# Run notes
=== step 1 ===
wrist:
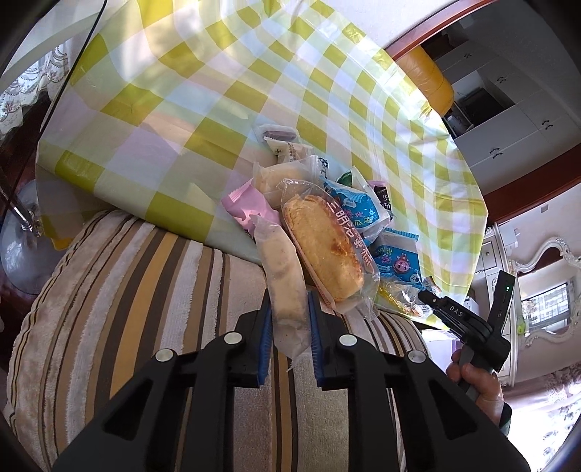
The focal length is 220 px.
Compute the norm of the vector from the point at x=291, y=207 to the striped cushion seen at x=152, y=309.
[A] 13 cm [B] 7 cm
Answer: A
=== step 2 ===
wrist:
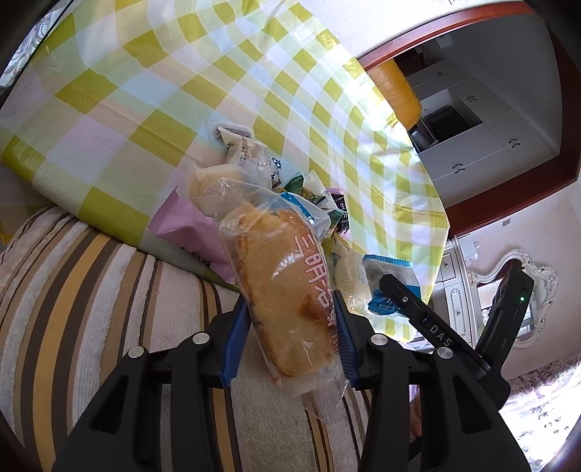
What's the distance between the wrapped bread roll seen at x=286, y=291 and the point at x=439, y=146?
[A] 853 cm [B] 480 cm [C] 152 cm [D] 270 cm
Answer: D
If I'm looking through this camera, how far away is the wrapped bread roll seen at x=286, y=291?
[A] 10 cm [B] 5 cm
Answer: A
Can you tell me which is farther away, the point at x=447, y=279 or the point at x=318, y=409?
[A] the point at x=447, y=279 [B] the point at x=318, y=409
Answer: A
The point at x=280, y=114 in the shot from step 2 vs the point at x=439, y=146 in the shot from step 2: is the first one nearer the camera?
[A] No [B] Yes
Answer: B
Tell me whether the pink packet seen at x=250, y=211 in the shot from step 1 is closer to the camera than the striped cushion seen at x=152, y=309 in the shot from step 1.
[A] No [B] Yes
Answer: A
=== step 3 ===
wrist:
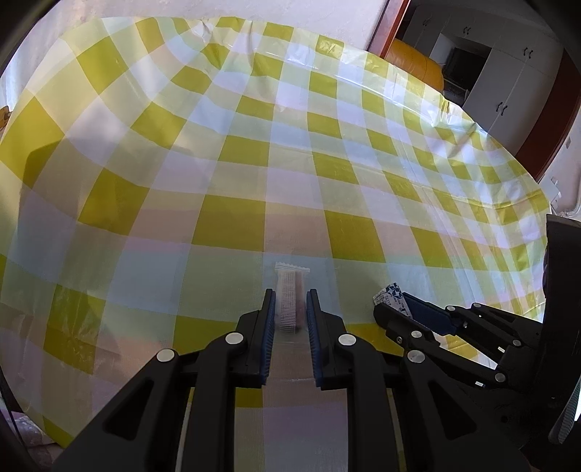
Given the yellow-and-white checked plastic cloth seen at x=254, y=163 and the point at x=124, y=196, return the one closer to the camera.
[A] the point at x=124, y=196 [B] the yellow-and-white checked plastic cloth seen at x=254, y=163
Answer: A
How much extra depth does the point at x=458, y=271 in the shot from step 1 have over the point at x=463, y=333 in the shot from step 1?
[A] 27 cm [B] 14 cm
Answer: A
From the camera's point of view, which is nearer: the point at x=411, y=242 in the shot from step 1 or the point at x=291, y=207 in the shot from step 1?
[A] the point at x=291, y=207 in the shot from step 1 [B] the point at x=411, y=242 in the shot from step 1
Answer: A
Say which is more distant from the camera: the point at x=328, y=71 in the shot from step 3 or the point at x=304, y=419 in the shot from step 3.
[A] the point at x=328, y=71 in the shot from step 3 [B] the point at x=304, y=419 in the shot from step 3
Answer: A
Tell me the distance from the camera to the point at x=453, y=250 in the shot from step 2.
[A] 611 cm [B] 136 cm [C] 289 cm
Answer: B
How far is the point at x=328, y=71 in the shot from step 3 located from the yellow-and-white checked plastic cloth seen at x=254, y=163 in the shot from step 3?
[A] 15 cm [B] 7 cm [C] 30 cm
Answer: C
